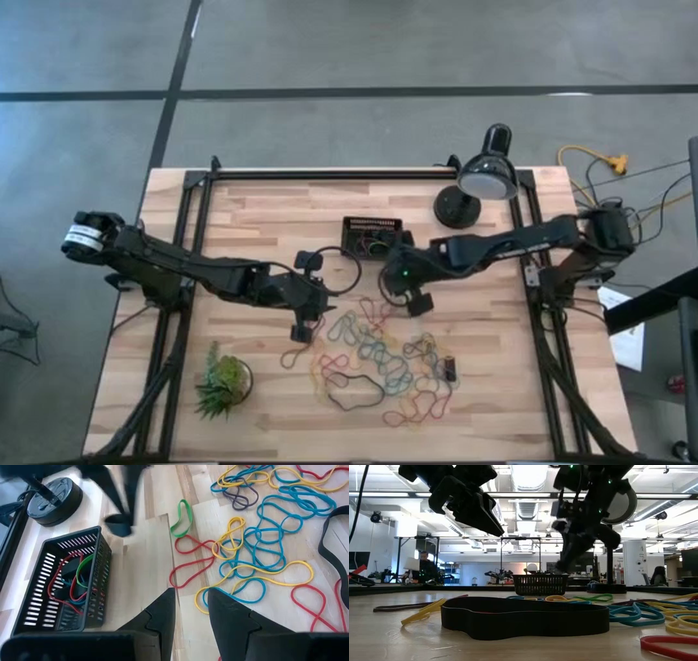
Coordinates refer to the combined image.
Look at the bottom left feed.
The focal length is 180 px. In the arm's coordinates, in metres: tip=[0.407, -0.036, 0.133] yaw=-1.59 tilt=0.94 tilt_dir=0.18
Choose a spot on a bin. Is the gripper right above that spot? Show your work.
Bin: pixel (60, 581)
Where the gripper would land: (212, 633)
Offset right in the image ≈ -0.241 m
Offset up in the image ≈ 0.091 m
Image right, in the arm's axes = (cos(yaw), sin(yaw)) = (cos(-1.59), sin(-1.59)) = (-0.019, -1.000)
Image up, in the arm's axes = (-sin(yaw), cos(yaw)) = (1.000, -0.019)
Move = offset right × image right + offset up × image up = -0.241 × (-0.019, -1.000) + 0.091 × (1.000, -0.019) = (0.096, 0.239) m
Goal = tip + move = (0.407, -0.036) + (0.096, 0.239) = (0.503, 0.203) m
Distance to move = √(0.096² + 0.239²) = 0.258 m
Lined up (within 0.02 m)? 0.258 ≥ 0.02, so no
